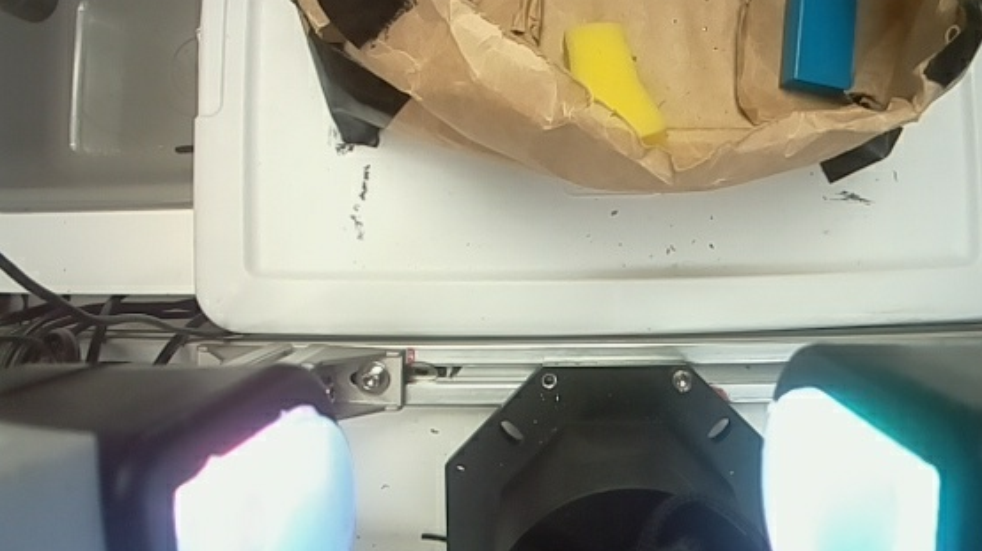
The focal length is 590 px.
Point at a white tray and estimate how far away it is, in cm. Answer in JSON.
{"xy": [582, 241], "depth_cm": 28.5}
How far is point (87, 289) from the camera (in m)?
0.301
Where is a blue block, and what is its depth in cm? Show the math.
Position in the image: (821, 25)
Edge pixels: (786, 25), (855, 28)
Apparent size = √((855 − 786)² + (28 − 25)²) = 69 px
Actual size ≈ 3.3 cm
Distance = focal length × actual size ÷ apparent size = 590 × 3.3 ÷ 69 = 28.2 cm
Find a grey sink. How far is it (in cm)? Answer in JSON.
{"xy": [94, 62], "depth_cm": 36.4}
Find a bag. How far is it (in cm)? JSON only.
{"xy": [477, 62], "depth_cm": 16.8}
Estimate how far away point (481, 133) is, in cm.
18.8
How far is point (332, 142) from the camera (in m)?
0.291
